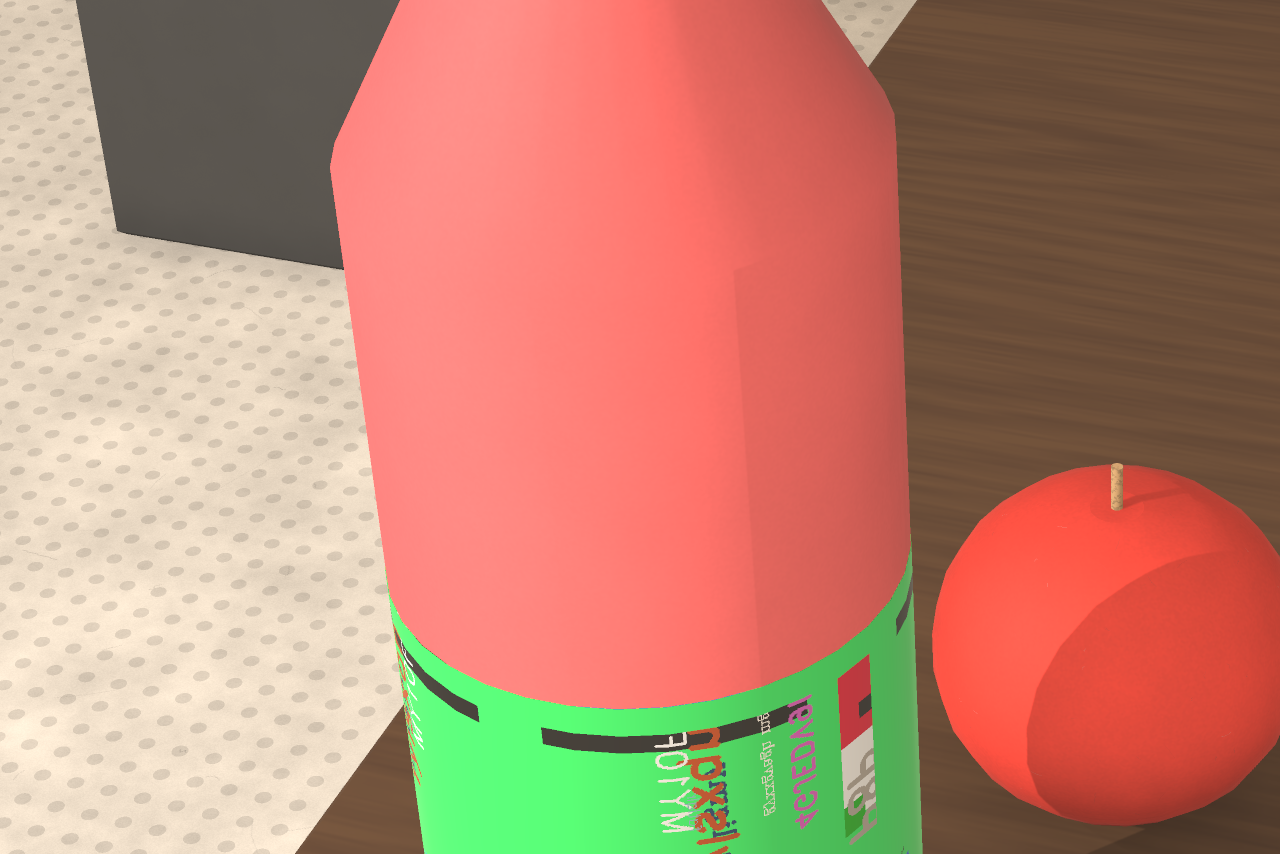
[INFO] distance from camera to the surface at (x=1159, y=556): 73.0 cm
[INFO] the surface at (x=1159, y=449) distance from lens: 88.2 cm
[INFO] the surface at (x=1276, y=38) range from camera: 105.0 cm
[INFO] distance camera to the surface at (x=698, y=805): 57.6 cm
